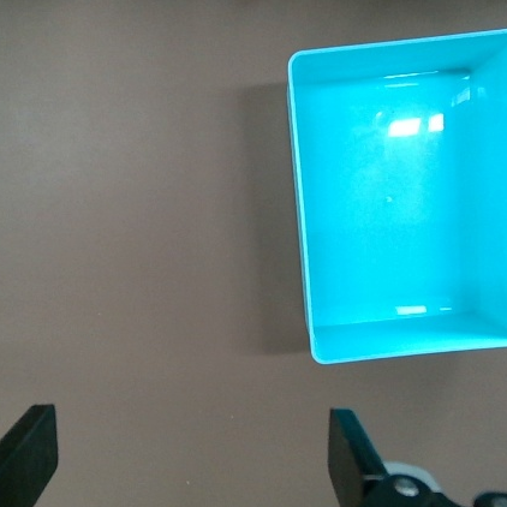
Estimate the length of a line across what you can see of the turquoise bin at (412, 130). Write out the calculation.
Actual span ~ 32.0 cm
Opposite edges: (408, 39), (433, 351)
Apparent span = sqrt((433 - 408)**2 + (351 - 39)**2) = 313 px
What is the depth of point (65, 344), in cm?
59.8
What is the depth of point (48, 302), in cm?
59.2
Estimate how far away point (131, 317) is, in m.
0.593
